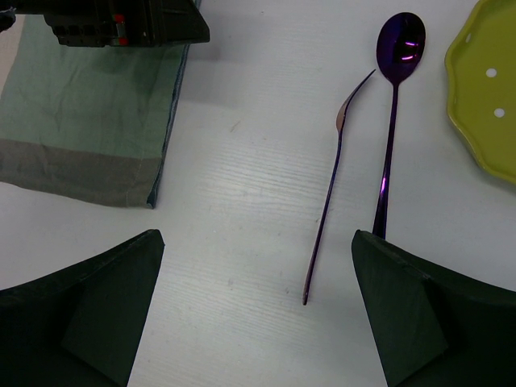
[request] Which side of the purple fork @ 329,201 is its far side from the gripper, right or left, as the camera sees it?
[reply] right
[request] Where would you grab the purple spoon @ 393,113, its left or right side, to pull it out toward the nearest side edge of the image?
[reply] right
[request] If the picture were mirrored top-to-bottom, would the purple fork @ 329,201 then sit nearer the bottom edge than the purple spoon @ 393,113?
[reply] no
